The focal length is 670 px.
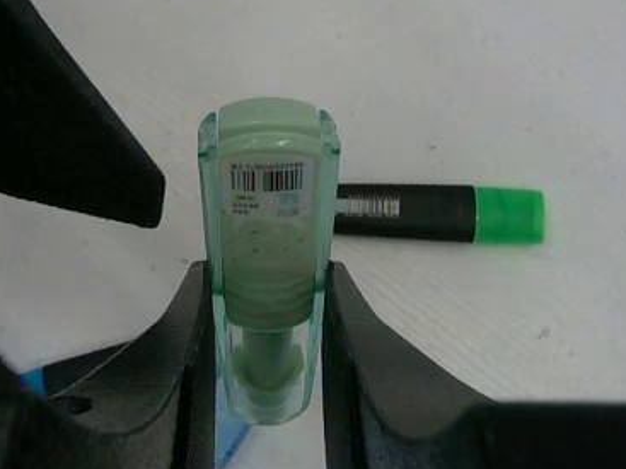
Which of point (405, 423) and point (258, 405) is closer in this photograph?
point (405, 423)

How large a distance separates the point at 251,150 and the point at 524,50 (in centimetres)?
27.1

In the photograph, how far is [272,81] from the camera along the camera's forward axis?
34.2 cm

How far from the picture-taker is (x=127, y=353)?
0.320 feet

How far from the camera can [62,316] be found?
1.038ft

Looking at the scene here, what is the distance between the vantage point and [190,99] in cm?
34.0

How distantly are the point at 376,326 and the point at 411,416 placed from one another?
3.7 cm

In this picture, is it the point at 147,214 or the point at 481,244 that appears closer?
the point at 147,214

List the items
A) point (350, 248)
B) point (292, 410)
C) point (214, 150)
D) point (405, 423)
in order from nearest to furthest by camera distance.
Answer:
1. point (405, 423)
2. point (214, 150)
3. point (292, 410)
4. point (350, 248)

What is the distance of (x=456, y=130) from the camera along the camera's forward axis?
1.105 feet

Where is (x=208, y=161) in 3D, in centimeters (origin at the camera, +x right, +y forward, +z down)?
(-1.9, 11.9, -1.3)

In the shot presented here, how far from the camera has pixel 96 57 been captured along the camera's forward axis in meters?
0.345

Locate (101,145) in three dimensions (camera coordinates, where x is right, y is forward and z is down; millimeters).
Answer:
(-41, 126, -17)

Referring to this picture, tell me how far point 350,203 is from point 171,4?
149 mm

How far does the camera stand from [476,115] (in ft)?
1.111

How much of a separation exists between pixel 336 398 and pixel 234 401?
0.183 ft

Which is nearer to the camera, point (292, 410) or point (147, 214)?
point (147, 214)

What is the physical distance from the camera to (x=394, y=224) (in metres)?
0.313

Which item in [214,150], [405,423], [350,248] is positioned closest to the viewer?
[405,423]

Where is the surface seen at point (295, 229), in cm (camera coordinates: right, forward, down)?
(-0.3, 12.8, -0.1)

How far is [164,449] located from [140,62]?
1.001 feet

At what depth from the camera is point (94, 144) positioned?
0.414ft
